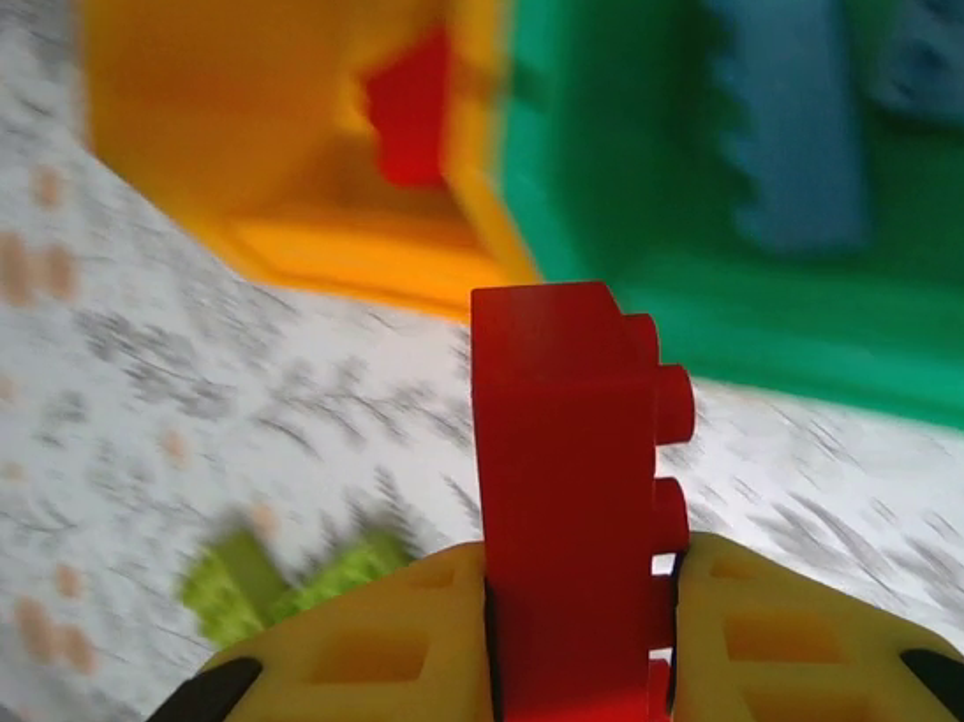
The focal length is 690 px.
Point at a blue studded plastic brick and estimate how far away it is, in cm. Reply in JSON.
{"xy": [785, 67], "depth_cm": 13.5}
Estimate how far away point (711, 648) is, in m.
0.064
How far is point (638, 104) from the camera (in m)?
0.141
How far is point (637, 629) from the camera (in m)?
0.076
